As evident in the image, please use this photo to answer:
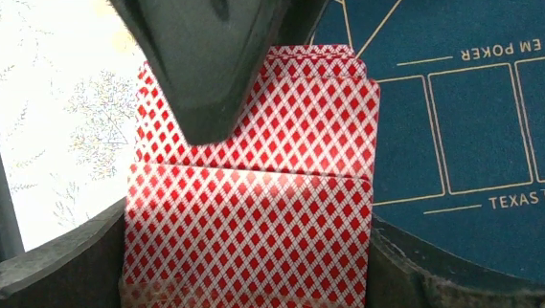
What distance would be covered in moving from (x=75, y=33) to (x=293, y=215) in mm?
283

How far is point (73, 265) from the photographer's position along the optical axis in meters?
0.08

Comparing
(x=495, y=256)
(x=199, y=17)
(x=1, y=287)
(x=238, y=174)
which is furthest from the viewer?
(x=495, y=256)

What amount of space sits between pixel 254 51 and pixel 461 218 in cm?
26.8

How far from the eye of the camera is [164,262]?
0.11 meters

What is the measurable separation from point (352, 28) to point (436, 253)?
0.820ft

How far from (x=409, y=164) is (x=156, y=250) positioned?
0.786 feet

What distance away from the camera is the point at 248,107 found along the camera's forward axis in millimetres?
108

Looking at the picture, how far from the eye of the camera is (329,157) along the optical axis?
0.343 ft

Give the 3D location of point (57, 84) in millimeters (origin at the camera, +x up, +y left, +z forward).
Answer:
(54, 167, 308)

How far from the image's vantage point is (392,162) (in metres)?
0.31

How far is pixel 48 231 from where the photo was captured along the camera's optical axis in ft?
0.99

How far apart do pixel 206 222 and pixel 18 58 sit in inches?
11.34

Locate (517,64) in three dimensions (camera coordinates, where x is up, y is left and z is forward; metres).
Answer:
(0.065, -0.178, 0.314)

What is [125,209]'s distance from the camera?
115mm

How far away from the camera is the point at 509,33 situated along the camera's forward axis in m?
0.32

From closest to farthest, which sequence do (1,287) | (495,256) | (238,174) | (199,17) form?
(1,287) < (199,17) < (238,174) < (495,256)

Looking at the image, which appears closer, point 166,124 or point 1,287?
point 1,287

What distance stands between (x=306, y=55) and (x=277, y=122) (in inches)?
0.77

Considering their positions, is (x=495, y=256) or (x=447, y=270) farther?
(x=495, y=256)

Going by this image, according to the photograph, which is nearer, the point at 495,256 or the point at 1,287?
the point at 1,287

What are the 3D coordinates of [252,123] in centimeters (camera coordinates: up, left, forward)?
(0.8, 0.5, 10.7)

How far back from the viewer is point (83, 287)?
0.08m
